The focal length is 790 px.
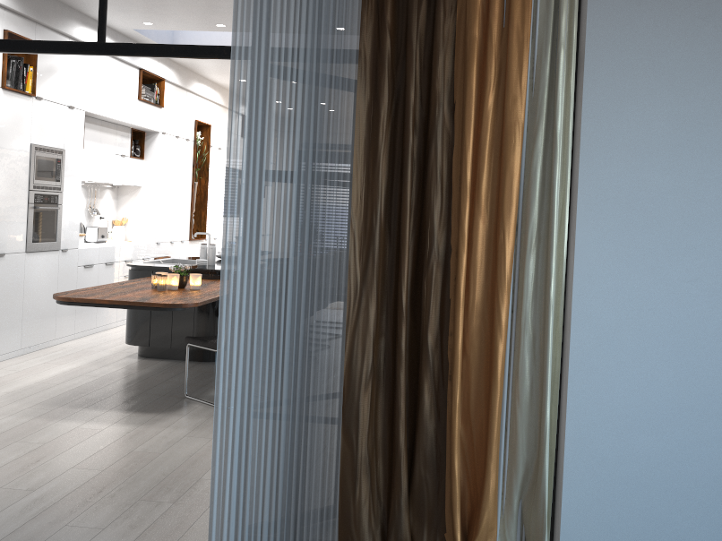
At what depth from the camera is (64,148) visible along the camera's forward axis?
7996mm

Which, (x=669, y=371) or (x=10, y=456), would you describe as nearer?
(x=669, y=371)

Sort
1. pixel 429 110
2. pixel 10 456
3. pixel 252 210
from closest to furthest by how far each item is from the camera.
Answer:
pixel 429 110, pixel 252 210, pixel 10 456

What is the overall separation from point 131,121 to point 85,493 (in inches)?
244

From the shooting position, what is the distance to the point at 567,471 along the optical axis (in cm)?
308

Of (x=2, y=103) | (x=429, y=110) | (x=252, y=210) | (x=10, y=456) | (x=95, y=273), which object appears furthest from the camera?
(x=95, y=273)

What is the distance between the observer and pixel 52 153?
7.75 m

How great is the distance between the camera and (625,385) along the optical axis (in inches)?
119

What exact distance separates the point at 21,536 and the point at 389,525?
1681 millimetres

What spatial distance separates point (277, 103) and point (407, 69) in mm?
551

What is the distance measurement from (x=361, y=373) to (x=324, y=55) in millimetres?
1239

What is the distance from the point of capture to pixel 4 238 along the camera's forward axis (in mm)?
7124

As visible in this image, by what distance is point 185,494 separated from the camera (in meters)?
4.13

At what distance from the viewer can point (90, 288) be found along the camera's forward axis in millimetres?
6127

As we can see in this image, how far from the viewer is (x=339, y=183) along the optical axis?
10.2 feet

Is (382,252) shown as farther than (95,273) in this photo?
No

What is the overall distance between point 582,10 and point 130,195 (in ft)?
27.2

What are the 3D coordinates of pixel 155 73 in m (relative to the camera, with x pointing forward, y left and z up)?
(9.88, 2.56, 2.45)

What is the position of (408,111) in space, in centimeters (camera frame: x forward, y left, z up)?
(292, -17, 59)

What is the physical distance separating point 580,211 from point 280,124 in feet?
3.99

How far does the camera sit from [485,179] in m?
2.96

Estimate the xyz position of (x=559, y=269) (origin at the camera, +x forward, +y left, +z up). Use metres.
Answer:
(2.97, -0.75, 0.00)

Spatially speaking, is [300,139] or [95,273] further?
[95,273]
